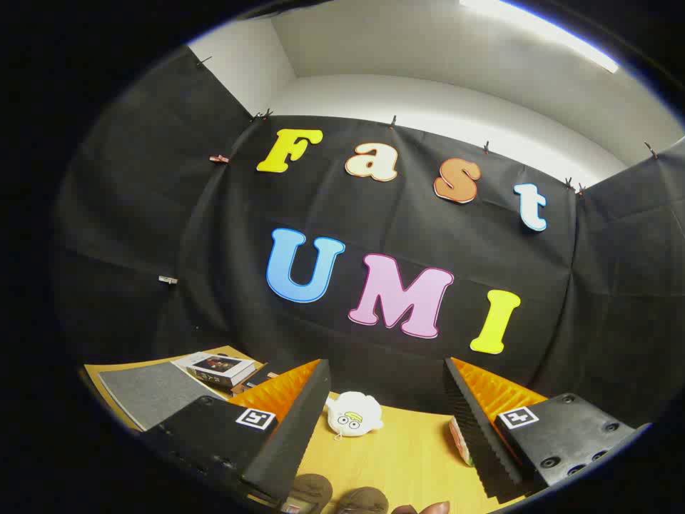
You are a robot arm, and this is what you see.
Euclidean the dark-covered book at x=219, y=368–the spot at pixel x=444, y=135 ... 1511 mm
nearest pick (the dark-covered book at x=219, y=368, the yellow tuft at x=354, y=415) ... the yellow tuft
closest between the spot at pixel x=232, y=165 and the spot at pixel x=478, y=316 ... the spot at pixel x=478, y=316
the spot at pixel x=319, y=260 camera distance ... 951 mm
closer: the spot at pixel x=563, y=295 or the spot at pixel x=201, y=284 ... the spot at pixel x=563, y=295
